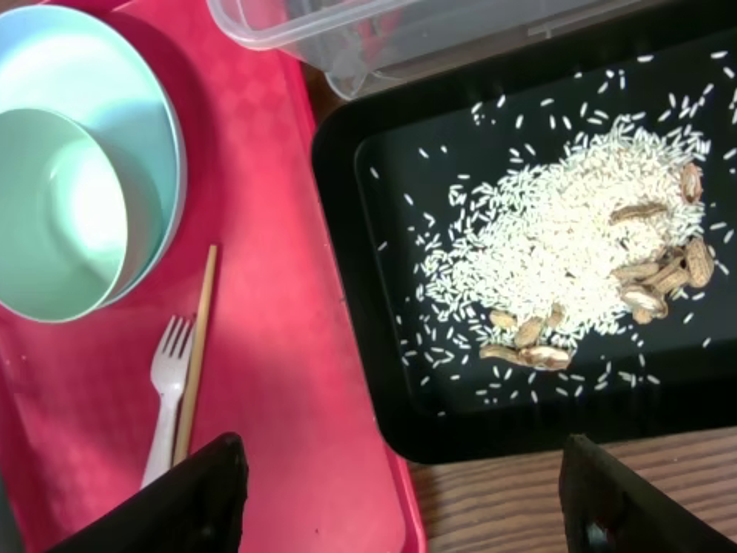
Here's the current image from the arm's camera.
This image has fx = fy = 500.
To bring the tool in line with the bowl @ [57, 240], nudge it left.
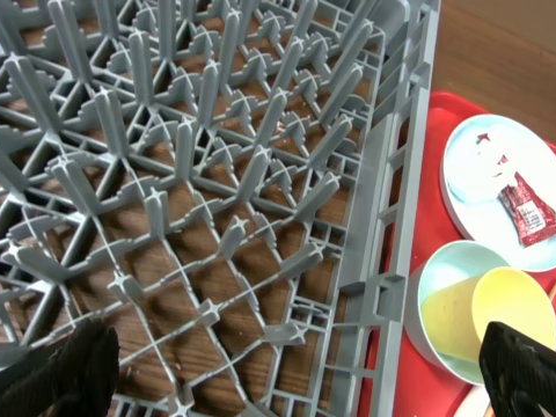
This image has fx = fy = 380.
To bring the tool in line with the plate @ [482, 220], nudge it right.
